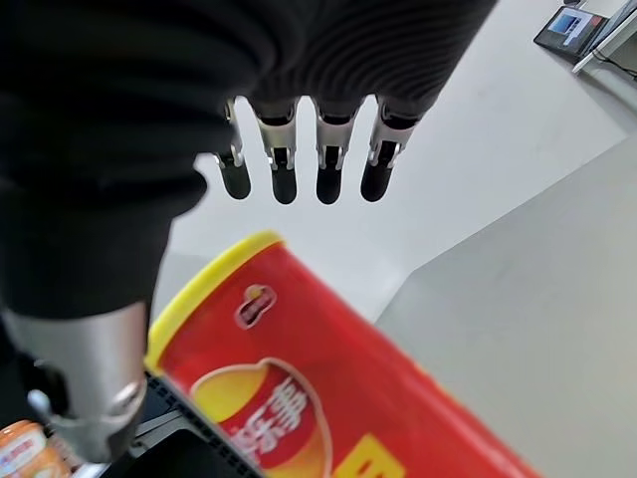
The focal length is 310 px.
Question: Please compare the point at (461, 453) and the point at (301, 38) and say which is nearer to the camera.
Answer: point at (301, 38)

Question: Range to the point at (188, 236), in cm? Digits only.
Answer: 67.6

Question: What's the range from the camera to the point at (339, 361), in cm? Digits only.
Answer: 11.0

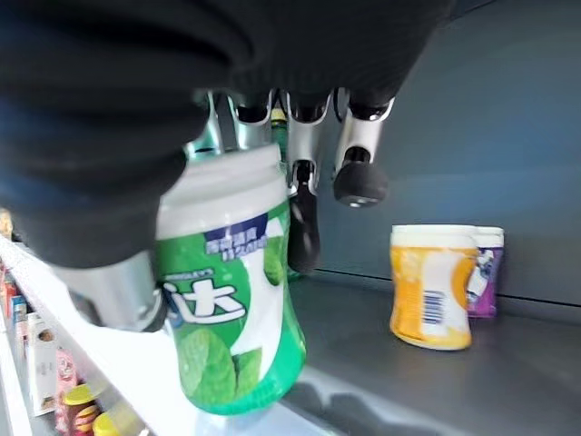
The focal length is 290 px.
Question: Please compare the point at (232, 300) and the point at (457, 262) and say which is nearer to the camera.
Answer: point at (232, 300)

Question: Range to the point at (117, 308), in cm? Digits only.
Answer: 7.8

Question: What's the range from the camera to the point at (476, 95), in cm? Digits only.
Answer: 35.0

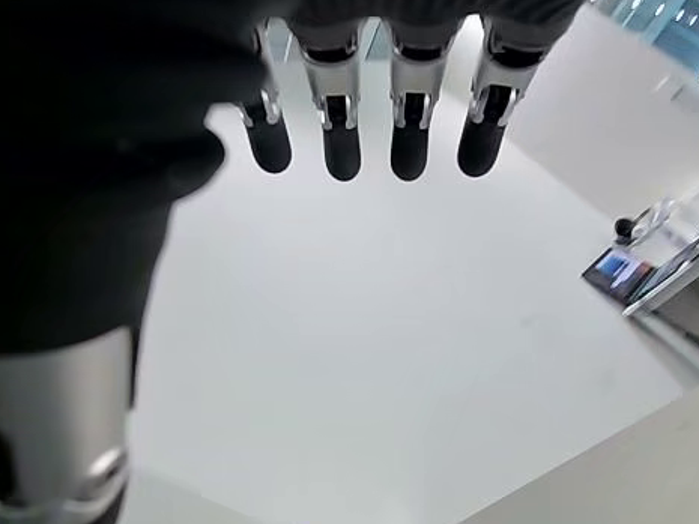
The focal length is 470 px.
Question: Please compare the point at (472, 398) and the point at (577, 289) and say which is nearer to the camera.
Answer: point at (472, 398)

Question: Range to the point at (414, 523), in cm? Digits only.
Answer: 83.7

Question: What's the range from the camera to the point at (457, 328), in cm? Digits only.
Answer: 114.8

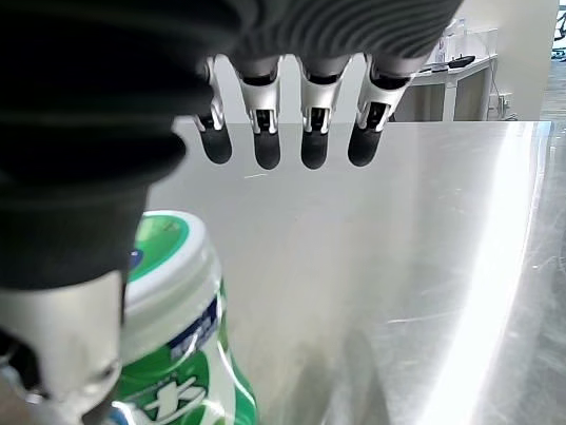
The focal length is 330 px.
Question: Please compare the point at (138, 136) and the point at (471, 214) and say which is nearer to the camera.
Answer: point at (138, 136)

Question: Range to the point at (261, 156), in cm? Digits only.
Answer: 17.9

Question: What's the range from the camera to the point at (465, 263), in cm? Digits only.
Answer: 22.0

